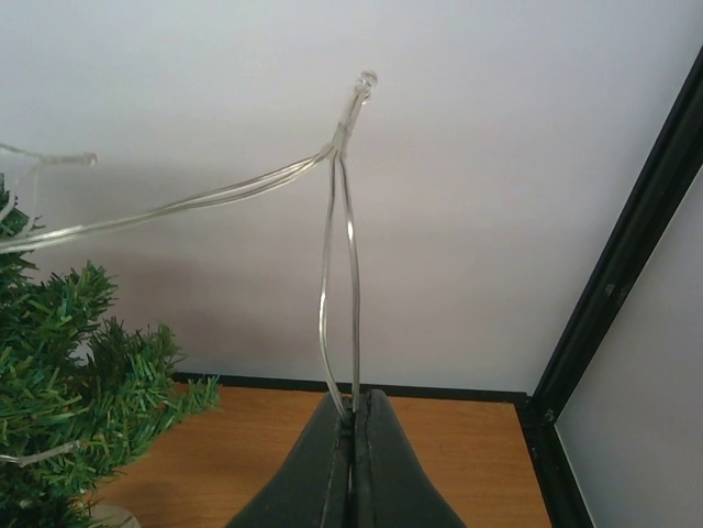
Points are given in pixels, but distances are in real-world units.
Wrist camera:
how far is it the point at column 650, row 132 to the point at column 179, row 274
Roughly 48.8 cm.
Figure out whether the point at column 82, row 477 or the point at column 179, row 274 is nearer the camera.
Looks like the point at column 82, row 477.
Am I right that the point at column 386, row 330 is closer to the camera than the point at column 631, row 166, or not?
No
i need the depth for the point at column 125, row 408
About 24.9 cm from the camera.
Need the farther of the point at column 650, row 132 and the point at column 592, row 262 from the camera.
The point at column 592, row 262 is further away.
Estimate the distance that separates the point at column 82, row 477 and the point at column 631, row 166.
Roughly 49.7 cm in a straight line.
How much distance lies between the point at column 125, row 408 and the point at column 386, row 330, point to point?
Roughly 32.4 cm in a straight line.
